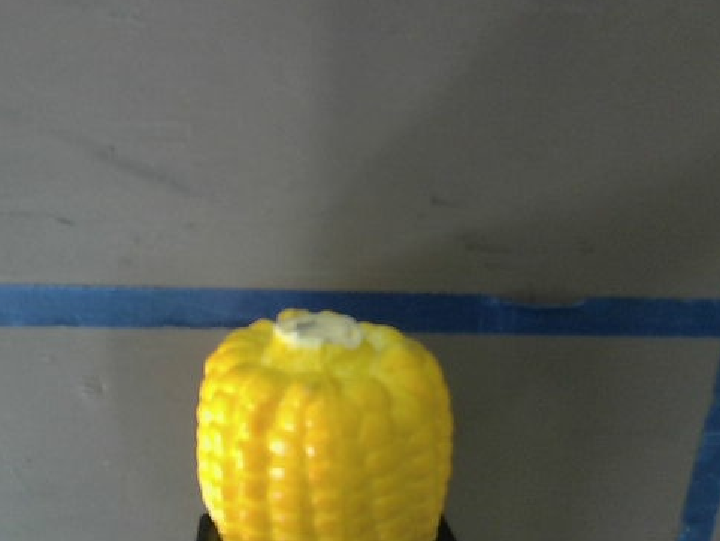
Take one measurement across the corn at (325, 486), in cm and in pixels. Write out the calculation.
Physical size ≈ 4.8 cm
Endpoints: (200, 486), (445, 486)
Size in the image = 445 - 200 = 245 px
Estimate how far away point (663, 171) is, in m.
0.156
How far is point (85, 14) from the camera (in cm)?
14.1
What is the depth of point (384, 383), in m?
0.126
